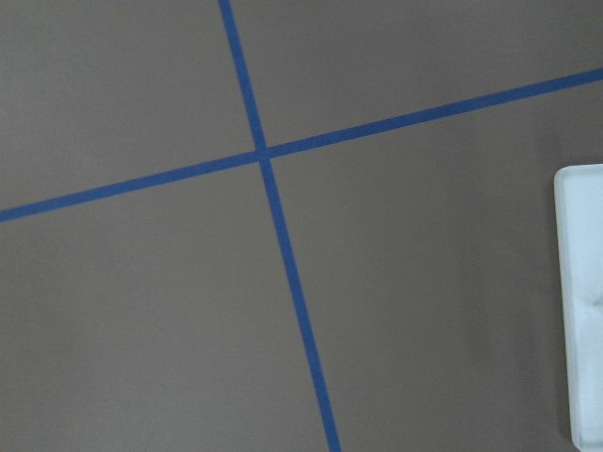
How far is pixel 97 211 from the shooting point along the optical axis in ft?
1.248

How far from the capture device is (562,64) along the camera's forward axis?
1.206 feet

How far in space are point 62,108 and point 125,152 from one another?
0.223 feet

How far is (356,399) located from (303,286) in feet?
0.352

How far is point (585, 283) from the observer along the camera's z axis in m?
0.367

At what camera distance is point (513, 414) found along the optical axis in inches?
14.66

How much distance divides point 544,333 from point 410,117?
0.708 feet

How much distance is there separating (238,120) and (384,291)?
0.193m

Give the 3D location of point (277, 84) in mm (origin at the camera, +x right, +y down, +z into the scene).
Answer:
(-21, -123, 375)

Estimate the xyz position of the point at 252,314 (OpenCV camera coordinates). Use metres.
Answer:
(-0.043, 0.074, 0.377)

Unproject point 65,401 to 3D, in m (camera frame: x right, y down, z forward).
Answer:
(-0.208, 0.152, 0.384)

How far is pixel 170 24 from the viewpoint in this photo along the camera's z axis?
14.88 inches

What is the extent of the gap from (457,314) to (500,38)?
0.237m

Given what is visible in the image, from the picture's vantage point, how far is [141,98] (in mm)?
379

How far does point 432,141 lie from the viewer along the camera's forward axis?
0.371 m

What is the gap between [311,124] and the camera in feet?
1.227

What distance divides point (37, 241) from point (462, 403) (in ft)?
1.290

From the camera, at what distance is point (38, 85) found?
1.252 ft
